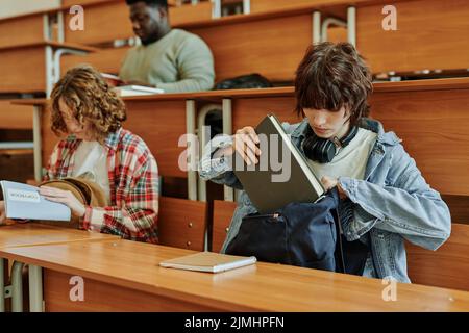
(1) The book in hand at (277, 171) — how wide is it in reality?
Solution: 0.24 m
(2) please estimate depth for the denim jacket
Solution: 2.51 m
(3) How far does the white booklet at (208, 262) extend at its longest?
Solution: 0.26 m
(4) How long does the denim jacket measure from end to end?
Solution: 0.74 m
